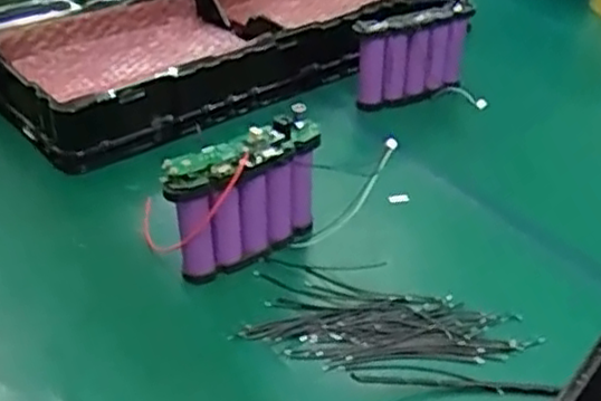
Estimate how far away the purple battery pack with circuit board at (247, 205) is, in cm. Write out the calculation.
Edges: (163, 195), (321, 134)
Real size ≈ 11.3 cm
Size in the image = √((321 - 163)² + (195 - 134)²) = 169 px
Focal length ≈ 760 px
Distance = focal length · real size / size in the image = 760 · 11.3 / 169 = 50.8 cm
